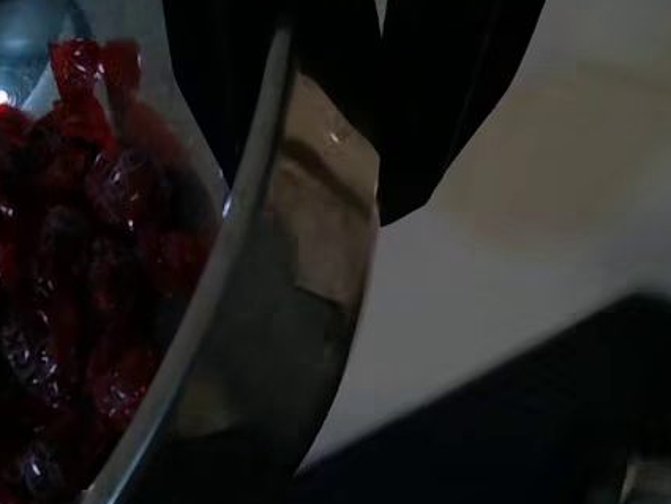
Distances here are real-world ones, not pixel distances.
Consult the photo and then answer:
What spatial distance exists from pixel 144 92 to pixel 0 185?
41 millimetres

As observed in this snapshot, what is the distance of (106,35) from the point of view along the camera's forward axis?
168 millimetres

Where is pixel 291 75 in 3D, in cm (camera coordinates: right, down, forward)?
(-0.5, -1.8, 6.6)

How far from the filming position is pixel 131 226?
135 millimetres

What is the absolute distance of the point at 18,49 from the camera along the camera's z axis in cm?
17.7

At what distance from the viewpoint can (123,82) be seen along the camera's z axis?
156mm

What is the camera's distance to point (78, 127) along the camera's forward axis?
15.4cm

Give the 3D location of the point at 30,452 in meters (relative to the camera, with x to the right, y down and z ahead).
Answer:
(-0.063, 0.042, 0.126)

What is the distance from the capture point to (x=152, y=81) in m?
0.155

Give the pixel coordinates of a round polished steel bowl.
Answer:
(256, 335)

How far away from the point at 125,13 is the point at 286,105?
0.116 meters

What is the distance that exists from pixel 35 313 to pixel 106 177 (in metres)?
0.034

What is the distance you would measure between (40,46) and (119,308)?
9.2 centimetres

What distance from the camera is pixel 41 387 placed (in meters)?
0.130

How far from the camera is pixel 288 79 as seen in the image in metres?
0.066
